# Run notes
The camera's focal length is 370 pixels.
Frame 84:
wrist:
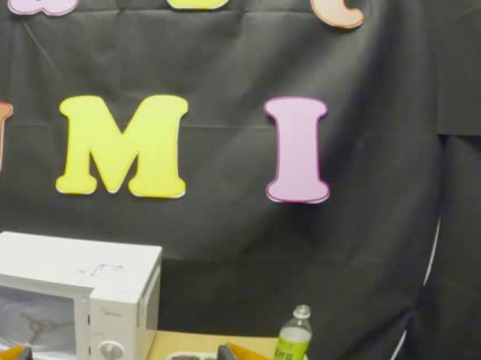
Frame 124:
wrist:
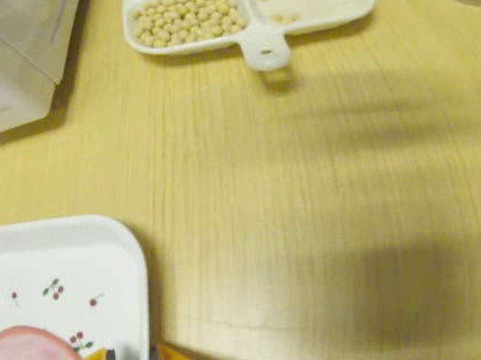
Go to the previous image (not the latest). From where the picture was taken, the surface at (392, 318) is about 39.6 inches away.
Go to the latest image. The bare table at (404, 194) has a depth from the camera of 5.9 inches.
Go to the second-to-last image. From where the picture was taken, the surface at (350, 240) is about 38.3 inches away.
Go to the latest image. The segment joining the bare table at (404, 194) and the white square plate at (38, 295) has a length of 7.2 inches.
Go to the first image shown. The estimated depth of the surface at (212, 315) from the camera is 37.4 inches.
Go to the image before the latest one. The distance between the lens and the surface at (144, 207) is 36.3 inches.
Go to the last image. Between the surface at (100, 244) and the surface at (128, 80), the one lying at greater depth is the surface at (128, 80).
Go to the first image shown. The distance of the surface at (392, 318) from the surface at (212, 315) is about 23.3 inches.
